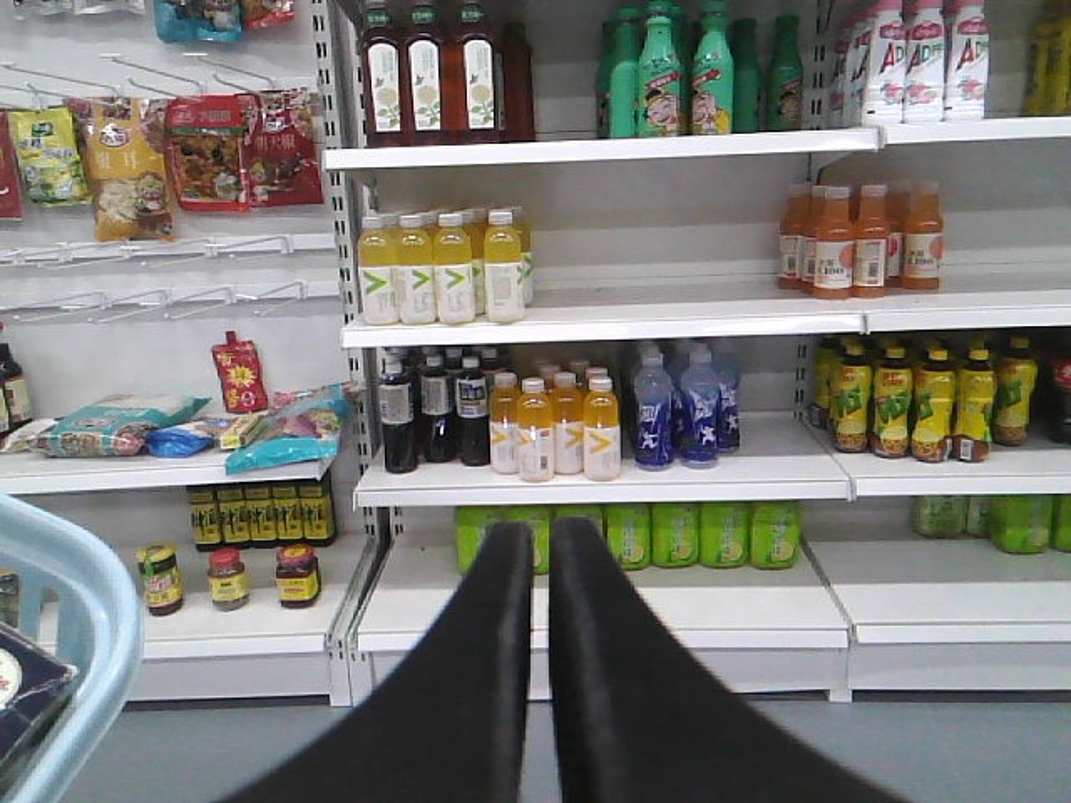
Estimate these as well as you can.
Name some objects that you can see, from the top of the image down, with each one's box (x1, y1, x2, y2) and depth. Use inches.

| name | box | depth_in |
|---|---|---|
| green bottle | [691, 0, 735, 136] | 51.7 |
| green bottle | [609, 7, 643, 139] | 53.7 |
| green bottle | [636, 12, 683, 137] | 52.0 |
| green bottle | [766, 15, 803, 132] | 59.4 |
| green bottle | [731, 18, 763, 134] | 57.5 |
| snack bag | [244, 89, 323, 207] | 64.0 |
| snack bag | [166, 95, 249, 212] | 63.5 |
| snack bag | [82, 99, 174, 241] | 64.6 |
| snack bag | [8, 107, 90, 207] | 64.2 |
| orange juice bottle | [902, 182, 944, 291] | 59.0 |
| orange juice bottle | [852, 184, 890, 298] | 57.0 |
| orange juice bottle | [778, 184, 812, 289] | 61.4 |
| orange juice bottle | [813, 186, 855, 299] | 56.8 |
| snack bag | [213, 331, 269, 413] | 68.0 |
| orange juice bottle | [517, 378, 554, 482] | 57.3 |
| light blue basket | [0, 495, 144, 803] | 11.4 |
| small jar | [276, 544, 321, 609] | 62.4 |
| small jar | [137, 544, 184, 616] | 62.0 |
| small jar | [208, 547, 249, 611] | 62.9 |

